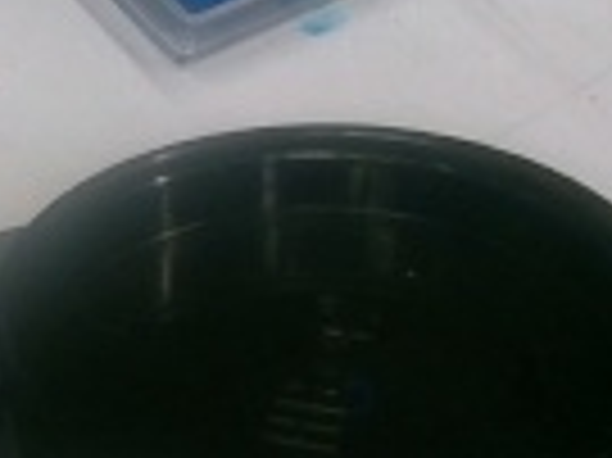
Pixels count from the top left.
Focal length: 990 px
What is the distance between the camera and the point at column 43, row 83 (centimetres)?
19.6 centimetres
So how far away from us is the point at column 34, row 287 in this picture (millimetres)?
91 millimetres
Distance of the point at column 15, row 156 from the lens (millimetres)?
183 millimetres
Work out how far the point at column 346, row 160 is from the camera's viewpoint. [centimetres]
11.5 centimetres
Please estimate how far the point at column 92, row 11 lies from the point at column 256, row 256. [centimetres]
11.6 centimetres
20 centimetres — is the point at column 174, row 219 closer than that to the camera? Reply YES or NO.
YES
